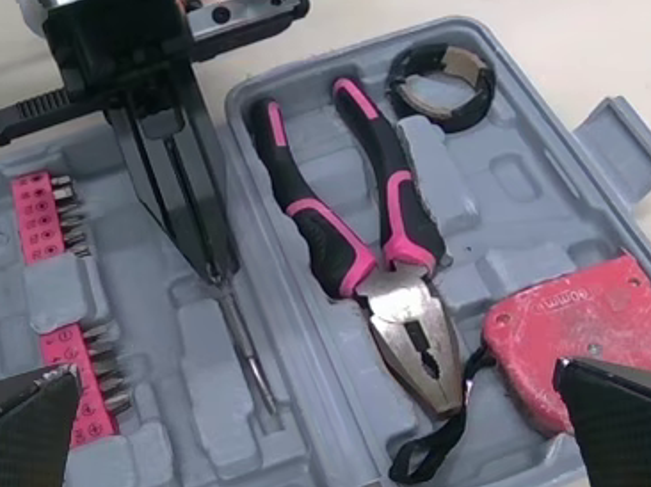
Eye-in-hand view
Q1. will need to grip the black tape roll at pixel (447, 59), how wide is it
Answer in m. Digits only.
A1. 0.045

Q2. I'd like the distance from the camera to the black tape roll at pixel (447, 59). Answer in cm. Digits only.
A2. 30.3

